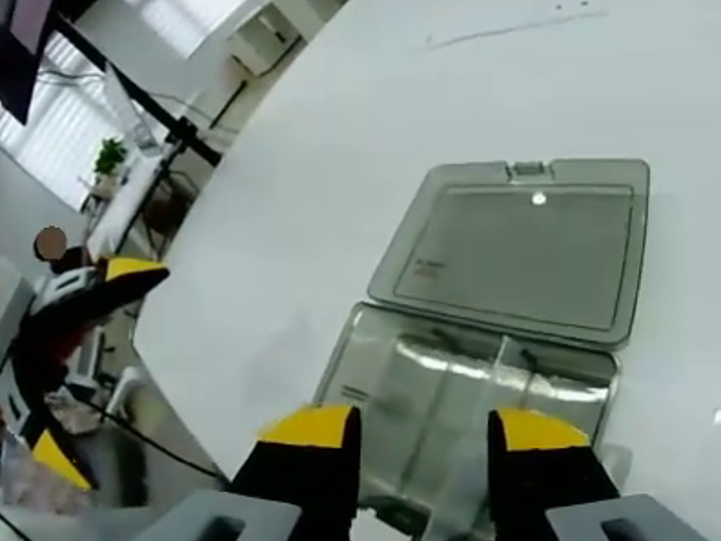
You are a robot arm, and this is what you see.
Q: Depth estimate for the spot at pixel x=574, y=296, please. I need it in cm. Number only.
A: 17.3
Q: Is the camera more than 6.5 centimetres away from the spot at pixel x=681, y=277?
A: Yep.
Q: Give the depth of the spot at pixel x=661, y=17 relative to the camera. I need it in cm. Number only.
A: 22.9
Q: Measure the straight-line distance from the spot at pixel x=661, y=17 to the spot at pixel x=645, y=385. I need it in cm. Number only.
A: 35.1
